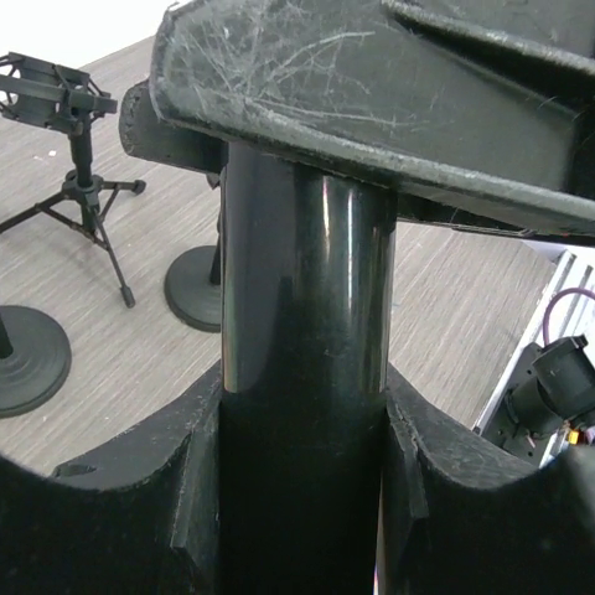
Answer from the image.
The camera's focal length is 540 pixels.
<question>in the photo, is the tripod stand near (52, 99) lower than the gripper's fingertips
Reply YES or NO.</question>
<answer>NO</answer>
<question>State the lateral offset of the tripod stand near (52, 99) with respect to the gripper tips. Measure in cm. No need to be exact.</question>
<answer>left: 16 centimetres</answer>
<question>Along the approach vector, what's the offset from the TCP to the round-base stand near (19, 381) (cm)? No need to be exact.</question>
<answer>17 centimetres</answer>
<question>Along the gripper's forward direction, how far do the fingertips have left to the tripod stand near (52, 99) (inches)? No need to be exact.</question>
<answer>9 inches</answer>
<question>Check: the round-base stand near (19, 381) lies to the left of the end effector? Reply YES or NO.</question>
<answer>YES</answer>
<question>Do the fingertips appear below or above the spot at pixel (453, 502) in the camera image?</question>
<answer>above</answer>
